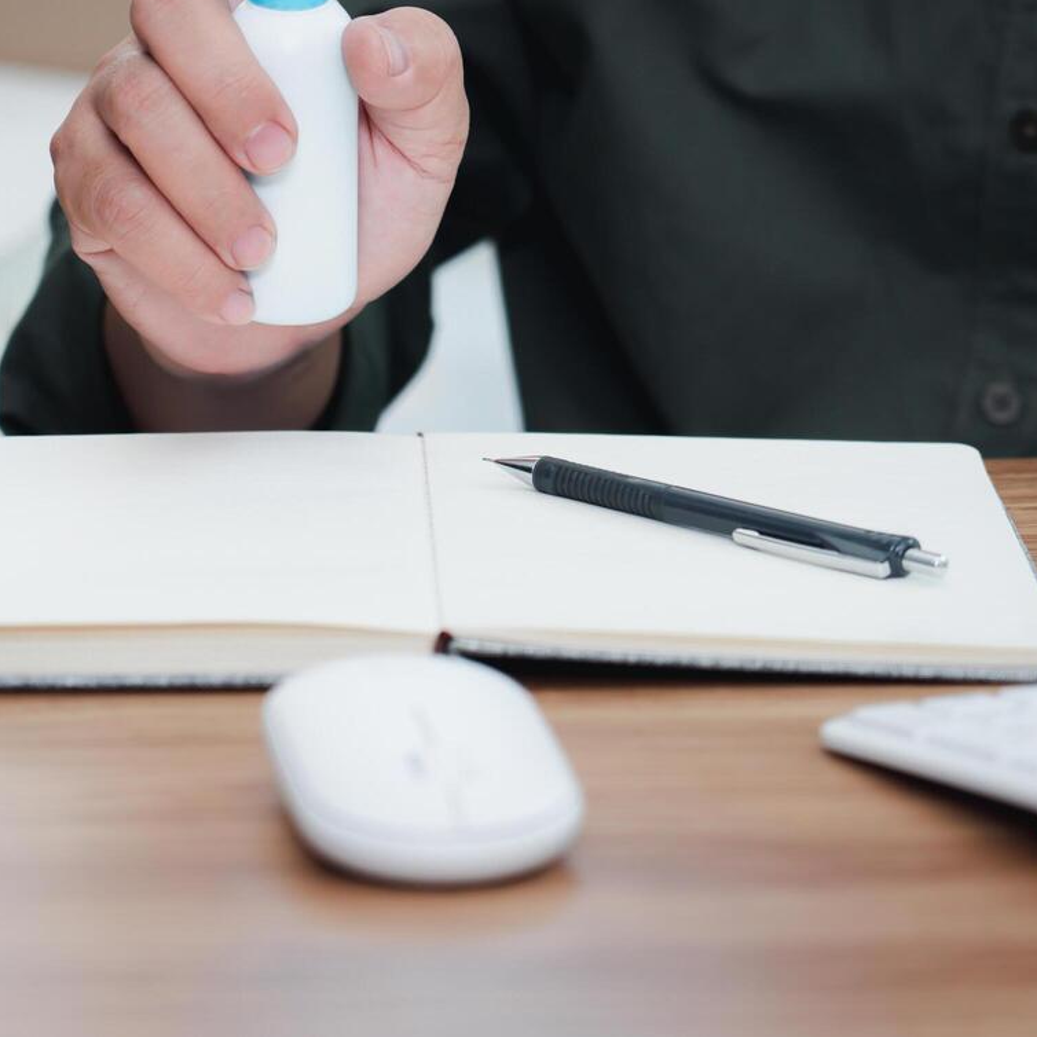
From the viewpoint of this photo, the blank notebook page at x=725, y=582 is 28 in away.
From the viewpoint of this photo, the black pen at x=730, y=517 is 29 in away.
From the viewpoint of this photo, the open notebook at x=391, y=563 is 28 in away.
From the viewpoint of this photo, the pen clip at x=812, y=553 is 29 in away.
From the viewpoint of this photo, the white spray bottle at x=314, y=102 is 28 in away.
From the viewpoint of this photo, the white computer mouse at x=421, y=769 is 24 in away.
